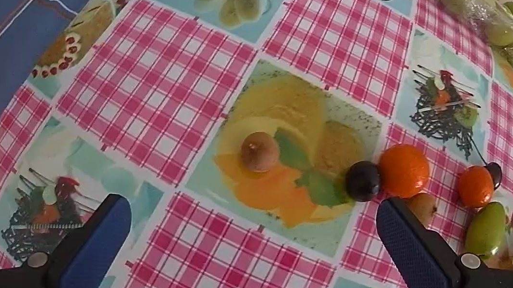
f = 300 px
Q1. If the picture were rotated 90 degrees to the right, would the brown fruit at pixel <258, 148> sit below or above the green fruit at pixel <486, 232>?
A1. Above

Q2. Rotate this picture by 180°. Which side is the green fruit at pixel <486, 232> on relative to the brown fruit at pixel <258, 148>, left or right?
A2. Left

